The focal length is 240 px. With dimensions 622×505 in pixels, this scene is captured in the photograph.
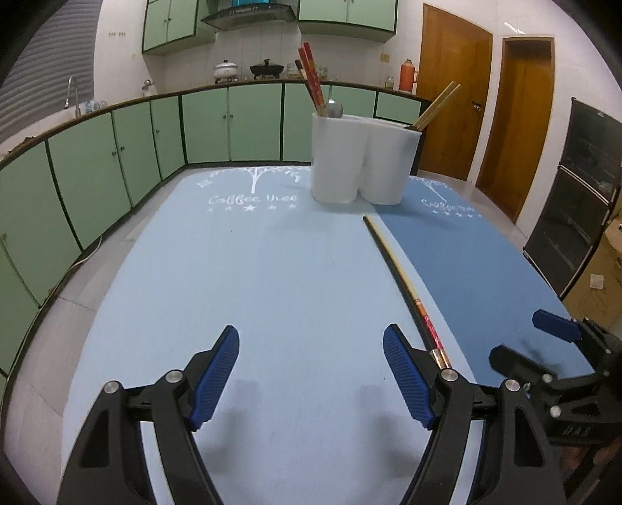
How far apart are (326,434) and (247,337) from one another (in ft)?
0.291

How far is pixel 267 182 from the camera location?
0.373m

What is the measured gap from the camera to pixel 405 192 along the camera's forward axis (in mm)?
393

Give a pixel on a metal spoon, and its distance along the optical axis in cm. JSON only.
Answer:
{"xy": [333, 109], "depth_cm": 29.8}

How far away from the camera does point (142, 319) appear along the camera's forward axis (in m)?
0.163

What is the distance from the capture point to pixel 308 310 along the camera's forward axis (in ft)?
0.622

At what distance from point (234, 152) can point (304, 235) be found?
195.7 cm

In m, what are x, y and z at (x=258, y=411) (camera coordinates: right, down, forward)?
(-0.032, 0.091, 0.124)

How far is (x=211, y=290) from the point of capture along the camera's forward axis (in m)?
0.197

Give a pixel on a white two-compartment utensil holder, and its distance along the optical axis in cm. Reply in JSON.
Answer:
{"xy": [357, 163], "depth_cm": 29.8}

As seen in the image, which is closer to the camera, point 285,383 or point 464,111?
point 285,383

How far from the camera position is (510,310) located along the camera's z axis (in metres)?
0.193

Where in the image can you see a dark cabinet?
(575,202)

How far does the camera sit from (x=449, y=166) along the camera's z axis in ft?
7.420

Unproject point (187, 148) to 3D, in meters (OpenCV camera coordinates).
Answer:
(-1.144, -1.073, 1.801)

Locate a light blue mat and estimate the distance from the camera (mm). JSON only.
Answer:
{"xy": [233, 291], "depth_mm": 198}

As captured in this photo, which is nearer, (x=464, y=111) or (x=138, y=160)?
(x=138, y=160)

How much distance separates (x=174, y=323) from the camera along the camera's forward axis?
166mm

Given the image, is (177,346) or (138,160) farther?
(138,160)

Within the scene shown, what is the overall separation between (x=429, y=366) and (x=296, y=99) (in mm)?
1977

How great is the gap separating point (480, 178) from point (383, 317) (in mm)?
2938
